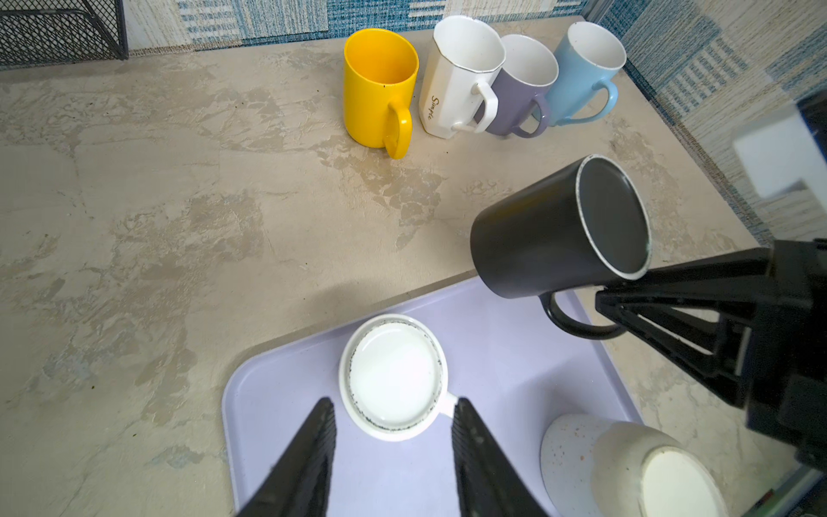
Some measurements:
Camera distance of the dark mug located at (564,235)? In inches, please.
7.0 inches
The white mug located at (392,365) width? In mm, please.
80 millimetres
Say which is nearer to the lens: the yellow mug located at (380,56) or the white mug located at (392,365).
the white mug
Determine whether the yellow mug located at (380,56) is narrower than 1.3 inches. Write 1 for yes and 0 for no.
0
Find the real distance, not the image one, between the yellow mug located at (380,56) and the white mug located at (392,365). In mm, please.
318 millimetres
